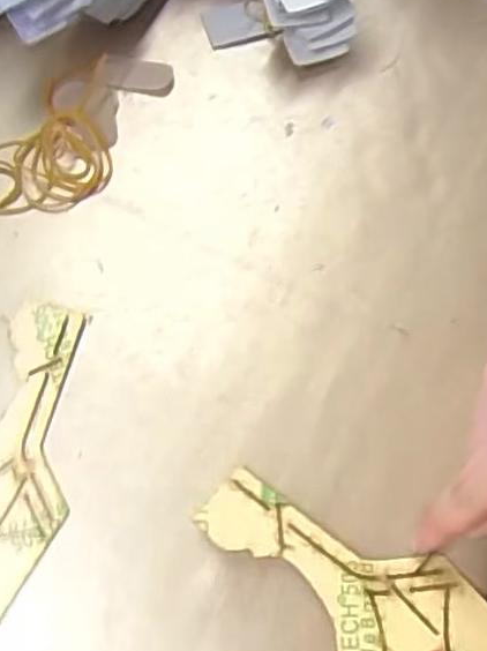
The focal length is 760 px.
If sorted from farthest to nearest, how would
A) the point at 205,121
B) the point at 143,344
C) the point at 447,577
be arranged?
the point at 205,121 → the point at 143,344 → the point at 447,577

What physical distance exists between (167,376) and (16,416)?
2.79 inches

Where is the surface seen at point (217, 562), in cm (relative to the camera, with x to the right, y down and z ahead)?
(-1.1, 10.0, 32.7)

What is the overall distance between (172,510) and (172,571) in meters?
0.025

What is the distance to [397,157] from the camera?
0.389 m

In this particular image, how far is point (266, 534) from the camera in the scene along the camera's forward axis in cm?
32.0

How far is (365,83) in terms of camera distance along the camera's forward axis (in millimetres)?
409

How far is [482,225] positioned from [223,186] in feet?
0.437

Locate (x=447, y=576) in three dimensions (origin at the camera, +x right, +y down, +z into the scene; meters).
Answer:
(0.084, 0.103, 0.317)

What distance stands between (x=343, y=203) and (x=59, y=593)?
22.4 centimetres

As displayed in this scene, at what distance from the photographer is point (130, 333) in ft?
1.180

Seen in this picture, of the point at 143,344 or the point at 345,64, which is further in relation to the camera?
the point at 345,64

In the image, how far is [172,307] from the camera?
14.28 inches

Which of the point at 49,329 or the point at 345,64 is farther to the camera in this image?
the point at 345,64

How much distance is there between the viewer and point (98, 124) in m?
0.401

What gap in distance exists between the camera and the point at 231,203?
1.270ft

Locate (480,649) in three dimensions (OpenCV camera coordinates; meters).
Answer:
(0.093, 0.126, 0.302)

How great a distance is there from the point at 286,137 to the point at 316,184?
0.033 m

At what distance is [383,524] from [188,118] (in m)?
0.231

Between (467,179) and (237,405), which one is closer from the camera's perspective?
(237,405)

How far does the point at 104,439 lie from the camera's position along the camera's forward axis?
346 millimetres

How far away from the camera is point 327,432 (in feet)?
1.124

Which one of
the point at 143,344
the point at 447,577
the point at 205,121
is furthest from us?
the point at 205,121
